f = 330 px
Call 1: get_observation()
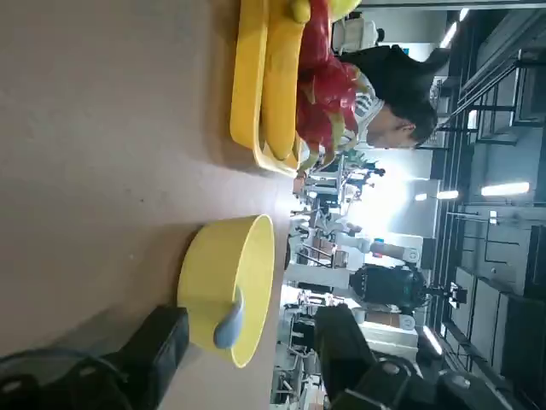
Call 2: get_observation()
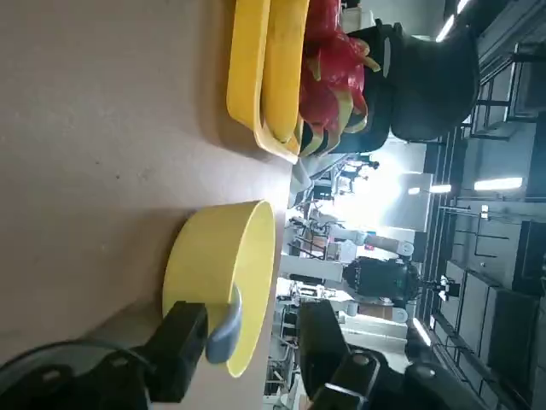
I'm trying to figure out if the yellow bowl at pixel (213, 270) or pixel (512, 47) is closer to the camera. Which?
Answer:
The yellow bowl at pixel (213, 270) is nearer the lens.
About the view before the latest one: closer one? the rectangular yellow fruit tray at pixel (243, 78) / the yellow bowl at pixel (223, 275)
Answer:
The closer one is the yellow bowl.
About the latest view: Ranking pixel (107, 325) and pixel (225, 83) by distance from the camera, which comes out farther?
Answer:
I think pixel (225, 83).
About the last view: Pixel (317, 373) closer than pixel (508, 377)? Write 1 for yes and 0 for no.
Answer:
1
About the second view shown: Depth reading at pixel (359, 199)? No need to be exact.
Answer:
That's 636 centimeters.
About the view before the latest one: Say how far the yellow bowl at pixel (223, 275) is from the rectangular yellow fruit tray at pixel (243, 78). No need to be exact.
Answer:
It comes to 17 centimeters.
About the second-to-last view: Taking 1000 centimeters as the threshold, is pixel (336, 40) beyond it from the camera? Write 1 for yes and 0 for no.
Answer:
0
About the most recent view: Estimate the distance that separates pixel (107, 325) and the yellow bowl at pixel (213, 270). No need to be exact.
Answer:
Roughly 6 centimeters in a straight line.
